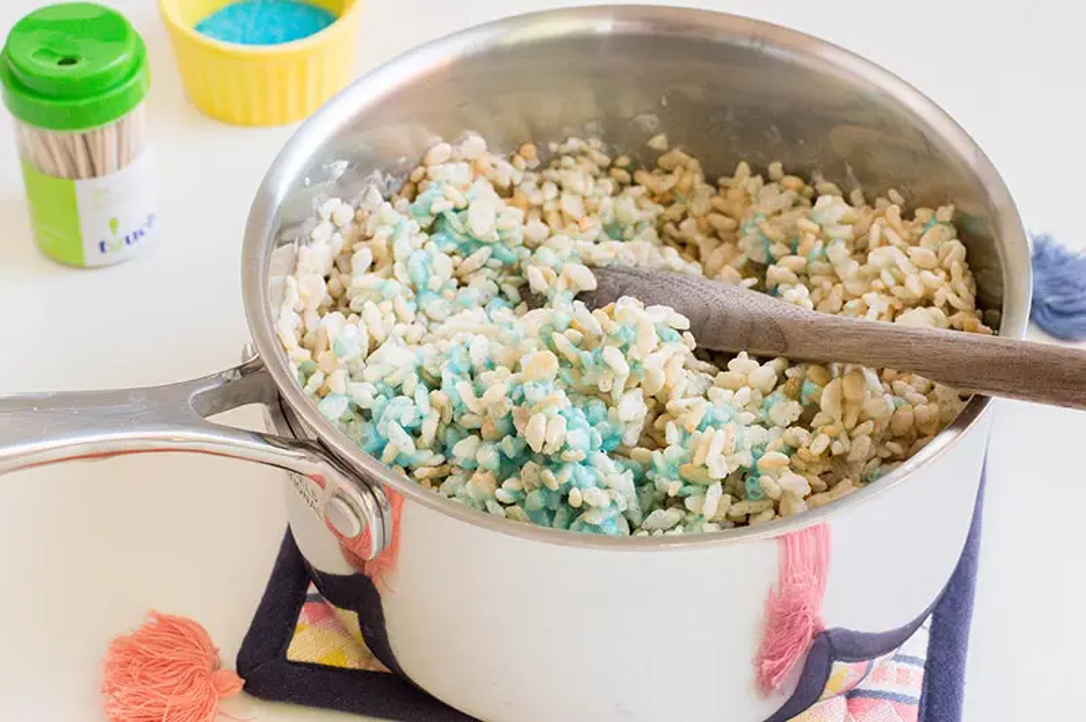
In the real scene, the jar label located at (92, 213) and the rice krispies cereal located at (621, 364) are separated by 210 millimetres, point to point.
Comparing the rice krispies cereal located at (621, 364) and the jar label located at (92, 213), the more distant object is the jar label.
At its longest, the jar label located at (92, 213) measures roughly 41 millimetres.
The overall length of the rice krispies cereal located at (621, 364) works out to 197 millimetres.
